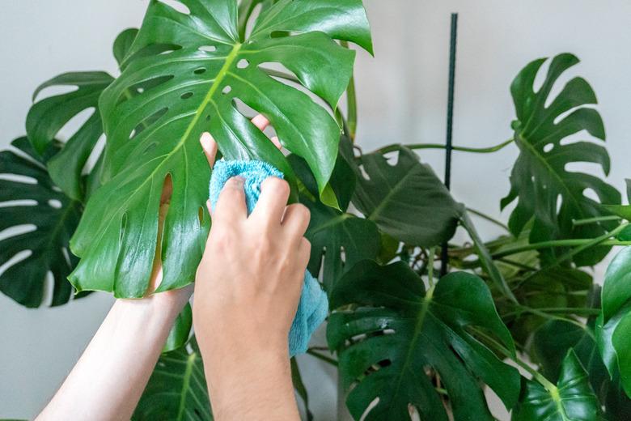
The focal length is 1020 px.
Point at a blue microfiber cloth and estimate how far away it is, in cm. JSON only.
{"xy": [311, 286], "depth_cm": 88.0}
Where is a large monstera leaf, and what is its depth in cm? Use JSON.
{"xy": [553, 159], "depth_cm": 127.3}
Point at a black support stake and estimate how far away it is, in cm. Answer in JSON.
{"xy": [450, 127], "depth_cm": 121.7}
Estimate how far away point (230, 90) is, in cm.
89.9
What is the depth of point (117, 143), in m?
0.91
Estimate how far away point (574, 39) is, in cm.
150.1
